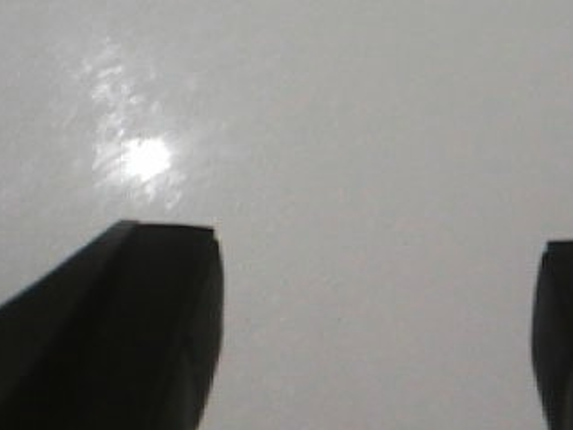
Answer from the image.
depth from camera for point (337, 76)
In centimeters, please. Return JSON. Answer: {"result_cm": 44}
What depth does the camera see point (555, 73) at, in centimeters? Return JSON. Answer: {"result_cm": 43}
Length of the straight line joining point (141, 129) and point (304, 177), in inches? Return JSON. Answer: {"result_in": 3}
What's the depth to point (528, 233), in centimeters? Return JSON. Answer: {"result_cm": 41}
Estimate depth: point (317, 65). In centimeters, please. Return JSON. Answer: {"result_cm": 44}
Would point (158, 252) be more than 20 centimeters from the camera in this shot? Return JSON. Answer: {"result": false}
